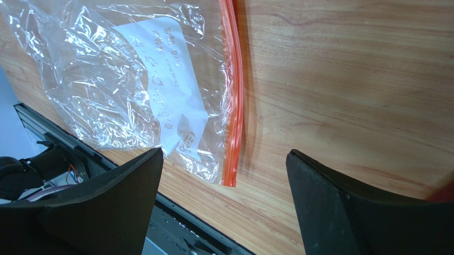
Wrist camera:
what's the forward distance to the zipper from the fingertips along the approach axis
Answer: 2.5 cm in the pointing direction.
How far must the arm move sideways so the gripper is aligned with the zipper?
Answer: Probably 0.8 cm to the right.
